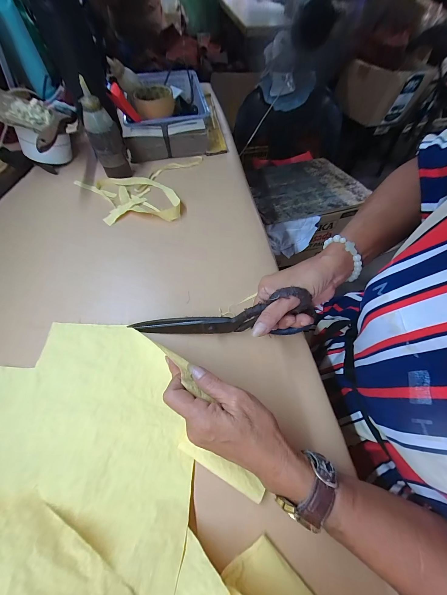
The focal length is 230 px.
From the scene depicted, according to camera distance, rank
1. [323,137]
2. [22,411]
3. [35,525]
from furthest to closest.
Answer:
1. [323,137]
2. [22,411]
3. [35,525]

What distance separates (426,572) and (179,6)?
264.6cm

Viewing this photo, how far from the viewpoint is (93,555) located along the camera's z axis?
0.191 metres

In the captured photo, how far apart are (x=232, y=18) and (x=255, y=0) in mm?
140

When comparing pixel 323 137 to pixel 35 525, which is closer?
pixel 35 525

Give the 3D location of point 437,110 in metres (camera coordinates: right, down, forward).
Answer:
(1.679, -1.467, 1.841)

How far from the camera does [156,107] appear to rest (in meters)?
0.490

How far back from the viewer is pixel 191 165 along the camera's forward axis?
1.601 feet

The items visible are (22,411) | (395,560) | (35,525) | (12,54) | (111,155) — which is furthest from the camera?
(12,54)

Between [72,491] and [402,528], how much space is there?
287mm

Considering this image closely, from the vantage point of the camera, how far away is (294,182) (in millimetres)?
727

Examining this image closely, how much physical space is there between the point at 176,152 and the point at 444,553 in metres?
0.639

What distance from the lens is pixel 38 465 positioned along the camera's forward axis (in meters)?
0.242

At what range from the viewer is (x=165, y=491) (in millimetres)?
227

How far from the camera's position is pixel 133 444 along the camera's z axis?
0.249 metres

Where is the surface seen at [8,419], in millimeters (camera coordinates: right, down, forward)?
(-241, 136, 262)

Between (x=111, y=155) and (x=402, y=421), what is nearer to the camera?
(x=402, y=421)

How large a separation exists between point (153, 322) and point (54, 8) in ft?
1.540

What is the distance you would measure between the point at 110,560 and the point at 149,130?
0.605 metres

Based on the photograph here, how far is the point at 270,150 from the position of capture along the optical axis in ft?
3.465

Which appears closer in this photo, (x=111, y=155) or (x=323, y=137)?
(x=111, y=155)

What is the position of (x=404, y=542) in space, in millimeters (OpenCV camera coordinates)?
(131, 178, 171)

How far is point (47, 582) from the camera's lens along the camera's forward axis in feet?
0.569
